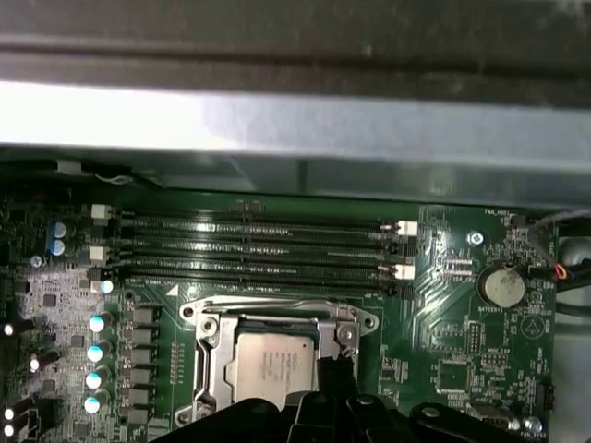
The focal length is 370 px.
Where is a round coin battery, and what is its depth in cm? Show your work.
Location: (502, 286)
Edges: (479, 276), (524, 293)
Size in the image = √((524 − 479)² + (293 − 276)²) = 48 px
Real size ≈ 2.3 cm
Depth = focal length × real size / size in the image = 370 × 2.3 / 48 = 17.7 cm
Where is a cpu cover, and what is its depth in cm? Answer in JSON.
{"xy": [212, 354], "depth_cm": 18.5}
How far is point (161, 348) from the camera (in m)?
0.191
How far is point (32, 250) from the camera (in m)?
0.193
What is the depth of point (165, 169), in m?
0.156
